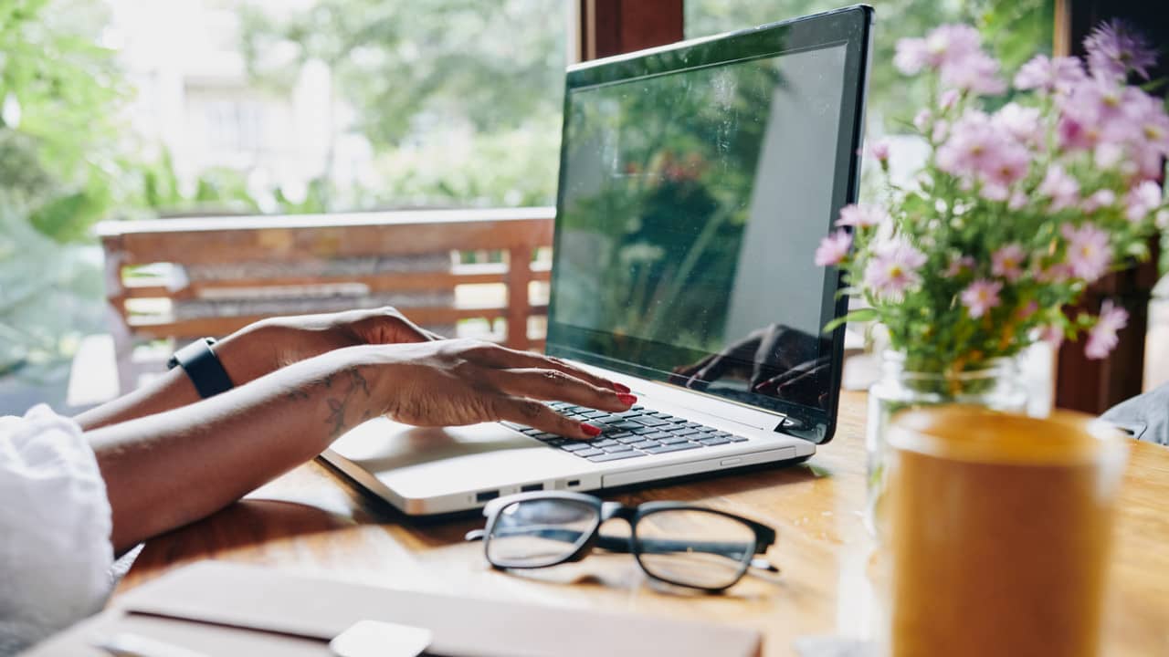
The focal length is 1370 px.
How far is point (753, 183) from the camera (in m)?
0.86
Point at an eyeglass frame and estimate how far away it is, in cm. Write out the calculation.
Pixel: (621, 543)
Endpoints: (467, 533), (771, 545)
Size in pixels = √((771 − 467)² + (545 − 533)²) = 304 px
Physical size ≈ 14.6 cm
Depth = focal length × physical size ÷ size in pixels = 1370 × 14.6 ÷ 304 = 65.8 cm
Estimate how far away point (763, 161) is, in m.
0.86
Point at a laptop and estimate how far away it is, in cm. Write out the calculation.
Pixel: (679, 273)
Endpoints: (454, 511), (860, 6)
Size in pixels = √((860 − 454)² + (511 − 6)²) = 648 px
Physical size ≈ 41.2 cm
Depth = focal length × physical size ÷ size in pixels = 1370 × 41.2 ÷ 648 = 87.1 cm
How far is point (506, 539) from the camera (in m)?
0.67
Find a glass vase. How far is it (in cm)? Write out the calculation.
Pixel: (923, 394)
Endpoints: (865, 450), (1013, 359)
Size in pixels = √((1013 − 865)² + (450 − 359)²) = 174 px
Physical size ≈ 7.9 cm
Depth = focal length × physical size ÷ size in pixels = 1370 × 7.9 ÷ 174 = 62.2 cm
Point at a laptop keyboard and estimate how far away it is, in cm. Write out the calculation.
Pixel: (629, 432)
Endpoints: (503, 423), (746, 440)
Size in pixels = √((746 − 503)² + (440 − 423)²) = 244 px
Physical size ≈ 14.6 cm
Depth = focal length × physical size ÷ size in pixels = 1370 × 14.6 ÷ 244 = 82.0 cm
